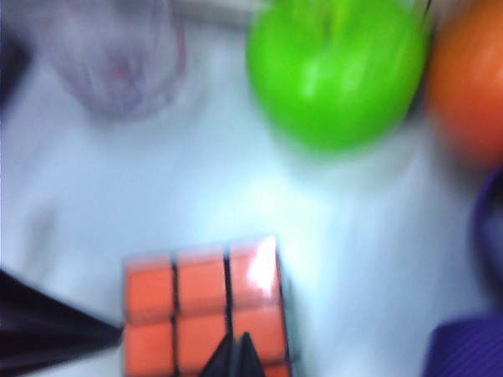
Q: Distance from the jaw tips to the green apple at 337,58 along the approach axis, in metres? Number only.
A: 0.097
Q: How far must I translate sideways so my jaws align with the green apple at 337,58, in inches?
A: right 1.3
